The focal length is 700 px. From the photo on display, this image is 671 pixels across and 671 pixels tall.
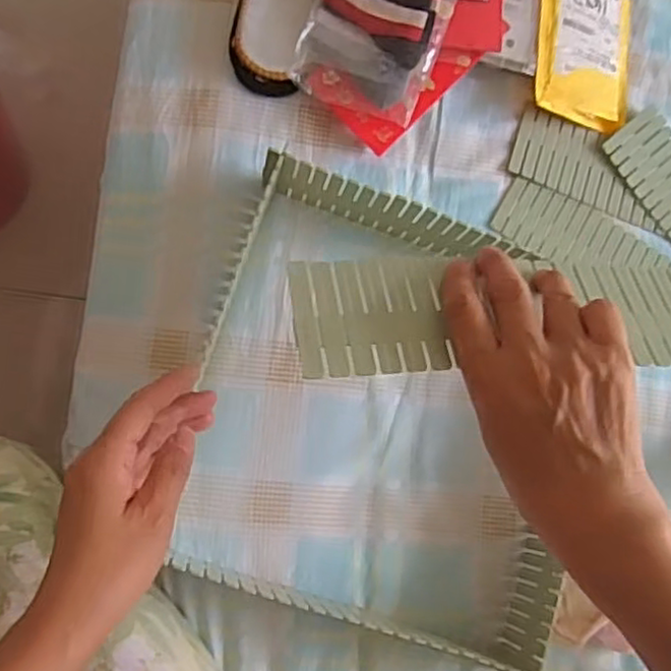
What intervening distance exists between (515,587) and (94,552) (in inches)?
14.34

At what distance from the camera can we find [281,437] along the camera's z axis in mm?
545

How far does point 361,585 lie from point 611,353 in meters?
0.312

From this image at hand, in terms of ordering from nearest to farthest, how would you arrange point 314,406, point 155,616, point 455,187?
1. point 155,616
2. point 314,406
3. point 455,187

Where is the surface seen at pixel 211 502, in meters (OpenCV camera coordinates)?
(-0.094, 0.130, 0.529)

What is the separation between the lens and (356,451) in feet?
1.818

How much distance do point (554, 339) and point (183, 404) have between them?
20.8 centimetres

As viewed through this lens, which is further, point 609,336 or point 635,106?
point 635,106

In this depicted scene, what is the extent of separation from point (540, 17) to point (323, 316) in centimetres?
41.8

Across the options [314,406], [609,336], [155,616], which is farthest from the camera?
[314,406]

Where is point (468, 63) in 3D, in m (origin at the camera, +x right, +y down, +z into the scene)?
(0.110, -0.220, 0.603)

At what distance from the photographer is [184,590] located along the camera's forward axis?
0.522 metres

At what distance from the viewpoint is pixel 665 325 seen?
0.631 meters

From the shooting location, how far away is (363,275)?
0.366 metres

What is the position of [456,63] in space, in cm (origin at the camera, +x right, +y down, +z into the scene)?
(10.0, -22.0, 60.3)

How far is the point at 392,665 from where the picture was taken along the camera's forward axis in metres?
0.531

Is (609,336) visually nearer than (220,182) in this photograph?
Yes

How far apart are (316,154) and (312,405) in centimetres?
21.2

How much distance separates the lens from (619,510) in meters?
0.301

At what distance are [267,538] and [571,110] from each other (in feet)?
1.463

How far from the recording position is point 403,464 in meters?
0.564

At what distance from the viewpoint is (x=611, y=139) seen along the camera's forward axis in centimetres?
64.3

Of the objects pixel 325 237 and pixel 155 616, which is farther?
pixel 325 237
